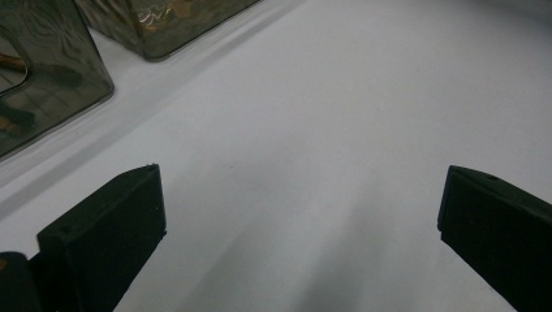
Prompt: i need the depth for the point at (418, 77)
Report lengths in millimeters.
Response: Somewhere near 215 millimeters.

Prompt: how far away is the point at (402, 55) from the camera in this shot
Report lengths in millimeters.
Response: Depth: 230 millimeters.

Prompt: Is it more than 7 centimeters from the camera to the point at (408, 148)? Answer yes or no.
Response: Yes

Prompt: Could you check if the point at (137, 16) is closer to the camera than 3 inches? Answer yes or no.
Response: No

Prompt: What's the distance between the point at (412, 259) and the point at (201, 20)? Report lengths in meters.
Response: Around 0.208 meters.

